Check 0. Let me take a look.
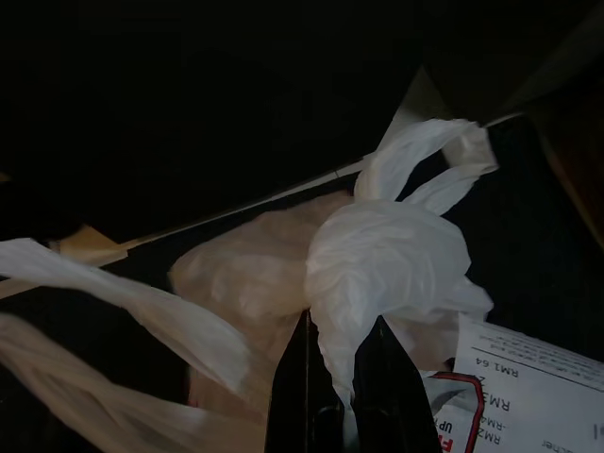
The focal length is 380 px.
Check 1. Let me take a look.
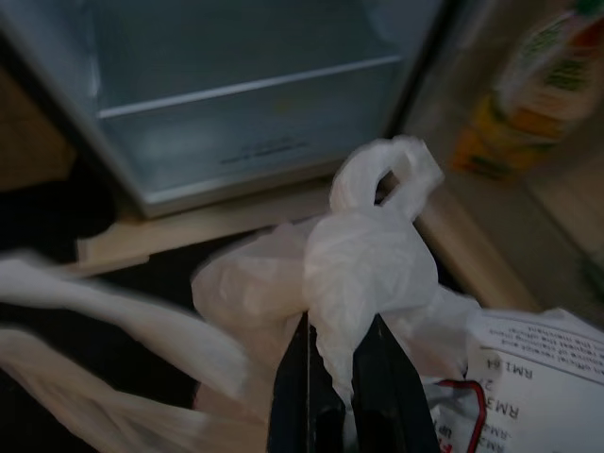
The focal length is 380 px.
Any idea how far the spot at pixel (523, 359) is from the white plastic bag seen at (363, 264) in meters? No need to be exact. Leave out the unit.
0.07

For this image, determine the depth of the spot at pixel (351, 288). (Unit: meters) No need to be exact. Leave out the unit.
0.08

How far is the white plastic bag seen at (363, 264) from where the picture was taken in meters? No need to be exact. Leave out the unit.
0.09

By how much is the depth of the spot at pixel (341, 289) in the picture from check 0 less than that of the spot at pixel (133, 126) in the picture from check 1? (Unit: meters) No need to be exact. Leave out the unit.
0.43

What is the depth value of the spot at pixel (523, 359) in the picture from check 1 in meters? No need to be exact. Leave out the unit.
0.12

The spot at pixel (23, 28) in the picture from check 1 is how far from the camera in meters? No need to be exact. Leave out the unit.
0.35

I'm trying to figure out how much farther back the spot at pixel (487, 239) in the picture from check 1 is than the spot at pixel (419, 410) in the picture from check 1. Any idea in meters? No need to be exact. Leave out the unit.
0.54

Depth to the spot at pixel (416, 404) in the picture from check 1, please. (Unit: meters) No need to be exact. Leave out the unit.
0.07

